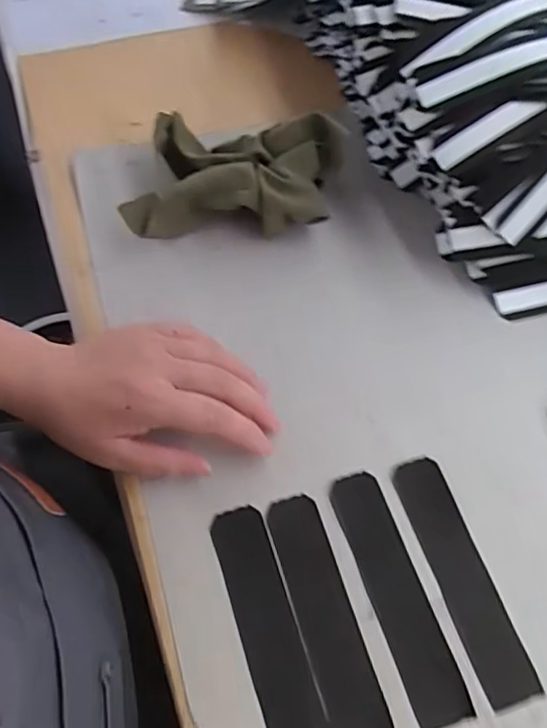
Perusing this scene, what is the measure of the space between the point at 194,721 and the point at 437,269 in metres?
0.335

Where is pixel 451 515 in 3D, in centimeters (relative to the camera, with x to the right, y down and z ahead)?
(11.2, 9.5, 37.5)

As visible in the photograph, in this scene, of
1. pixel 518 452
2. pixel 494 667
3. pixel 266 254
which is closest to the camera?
pixel 494 667

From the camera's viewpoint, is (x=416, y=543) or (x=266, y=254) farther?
(x=266, y=254)

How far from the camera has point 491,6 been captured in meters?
0.420

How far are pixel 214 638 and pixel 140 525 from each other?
7.4cm

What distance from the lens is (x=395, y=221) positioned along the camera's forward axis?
45.1 centimetres

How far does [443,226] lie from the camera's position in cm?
44.2

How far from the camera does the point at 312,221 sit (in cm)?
44.1

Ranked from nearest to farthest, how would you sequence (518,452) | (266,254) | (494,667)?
(494,667)
(518,452)
(266,254)

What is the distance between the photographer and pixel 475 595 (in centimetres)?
35.6

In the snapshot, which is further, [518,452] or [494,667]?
[518,452]

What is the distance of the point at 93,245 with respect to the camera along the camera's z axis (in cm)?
42.0

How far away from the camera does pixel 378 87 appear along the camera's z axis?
0.445 m

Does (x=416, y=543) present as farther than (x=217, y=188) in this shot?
No

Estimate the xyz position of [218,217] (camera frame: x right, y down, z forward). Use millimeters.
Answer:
(-41, -110, 432)

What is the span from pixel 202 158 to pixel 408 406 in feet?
0.775

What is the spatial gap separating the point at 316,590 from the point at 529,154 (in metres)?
0.329

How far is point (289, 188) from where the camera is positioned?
0.425 meters

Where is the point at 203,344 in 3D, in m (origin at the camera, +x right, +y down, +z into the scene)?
(-0.045, -0.013, 0.372)

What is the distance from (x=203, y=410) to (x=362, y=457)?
0.365 ft

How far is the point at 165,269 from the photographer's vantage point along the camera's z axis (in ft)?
1.403

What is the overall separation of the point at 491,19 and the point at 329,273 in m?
0.217
